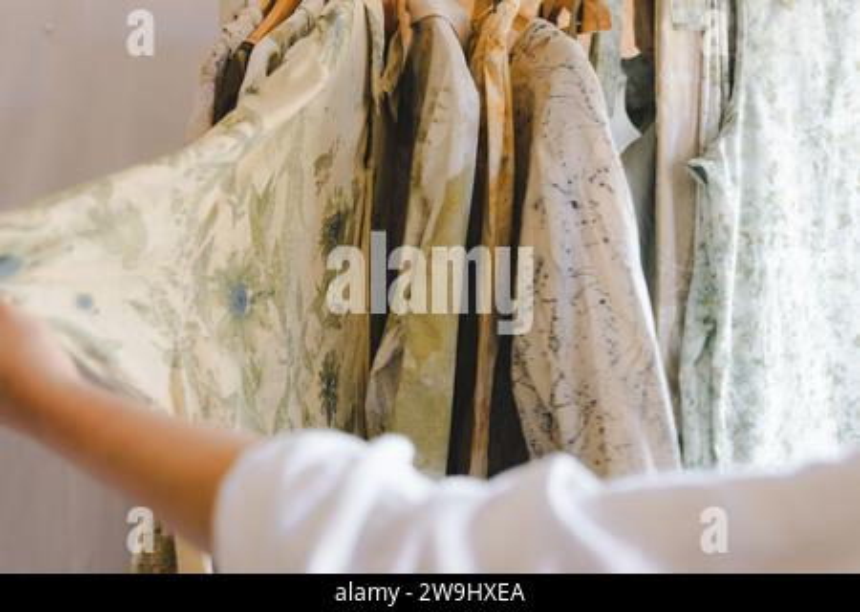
Where along the depth axis is the hanging garment located at <581, 276>, counting from the camera? Answer in m.
Answer:
1.50 m
